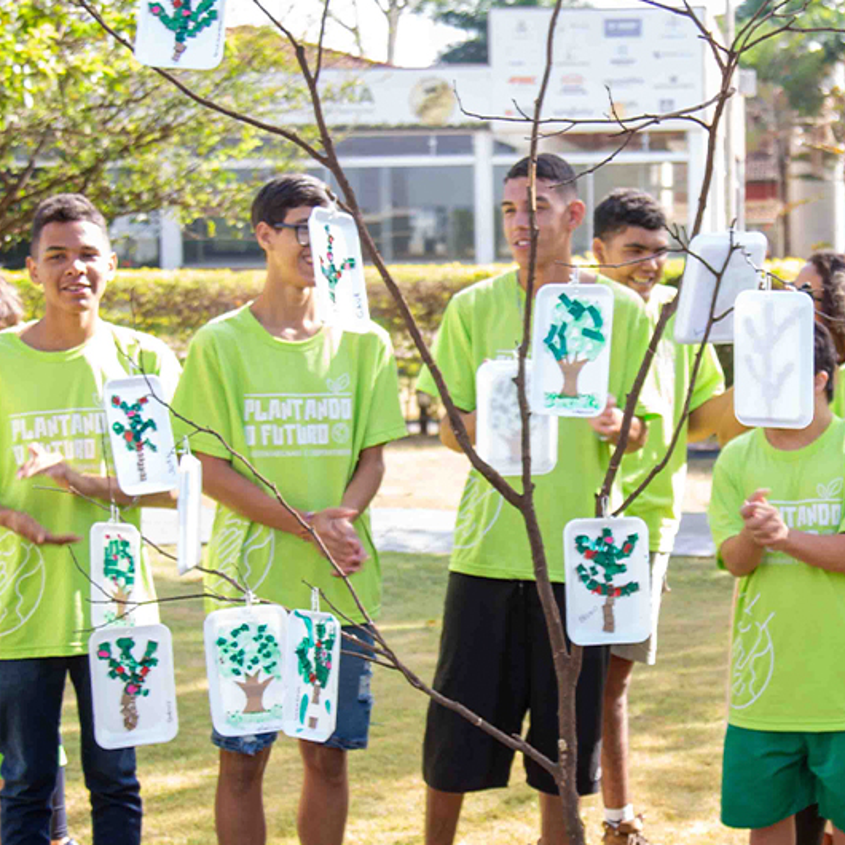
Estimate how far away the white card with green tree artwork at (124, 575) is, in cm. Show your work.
Edge pixels: (118, 521), (125, 626)
Physical size ~ 21.0 cm
Apparent size = sqrt((125 - 118)**2 + (626 - 521)**2) = 105 px
Focal length ~ 1610 px
Distance = focal length * physical size / apparent size = 1610 * 21.0 / 105 = 322.0 cm
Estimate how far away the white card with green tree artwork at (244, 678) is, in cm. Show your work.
Edge pixels: (245, 604), (245, 736)
Physical size ~ 23.9 cm
Apparent size = 736 - 604 = 132 px
Distance = focal length * physical size / apparent size = 1610 * 23.9 / 132 = 291.5 cm
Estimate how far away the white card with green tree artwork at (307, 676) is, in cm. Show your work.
Edge pixels: (312, 609), (303, 740)
Physical size ~ 22.8 cm
Apparent size = sqrt((312 - 303)**2 + (740 - 609)**2) = 131 px
Distance = focal length * physical size / apparent size = 1610 * 22.8 / 131 = 280.2 cm
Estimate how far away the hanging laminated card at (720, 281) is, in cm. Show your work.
Edge pixels: (730, 231), (712, 344)
Physical size ~ 20.1 cm
Apparent size = sqrt((730 - 712)**2 + (344 - 231)**2) = 114 px
Distance = focal length * physical size / apparent size = 1610 * 20.1 / 114 = 283.9 cm
